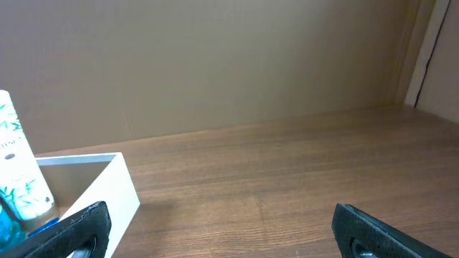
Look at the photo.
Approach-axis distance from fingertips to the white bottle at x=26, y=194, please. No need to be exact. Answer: Roughly 7 in.
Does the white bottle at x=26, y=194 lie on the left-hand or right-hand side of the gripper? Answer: The answer is left.
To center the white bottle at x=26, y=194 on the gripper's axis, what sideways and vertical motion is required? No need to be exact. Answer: Move 12 in to the left and 6 in down.
